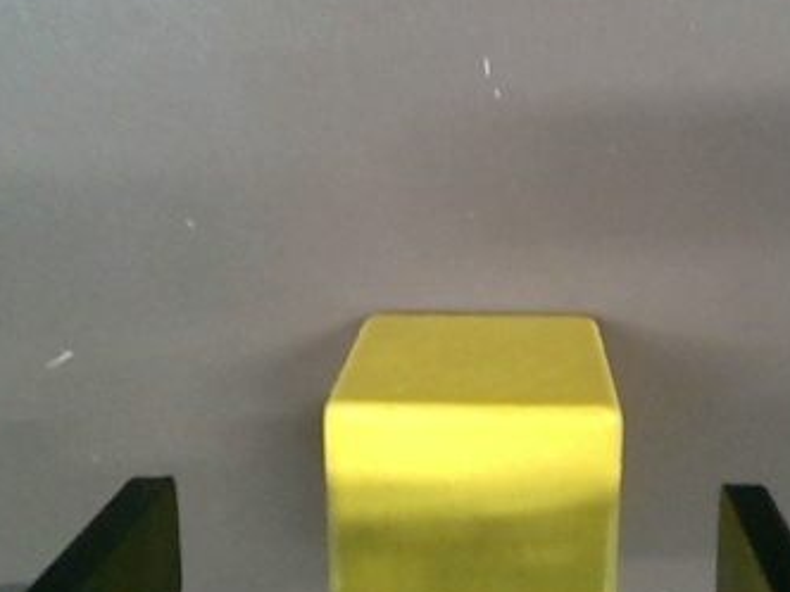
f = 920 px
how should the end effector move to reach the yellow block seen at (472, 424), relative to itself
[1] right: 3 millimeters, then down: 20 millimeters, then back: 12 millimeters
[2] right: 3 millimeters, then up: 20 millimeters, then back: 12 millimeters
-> 2
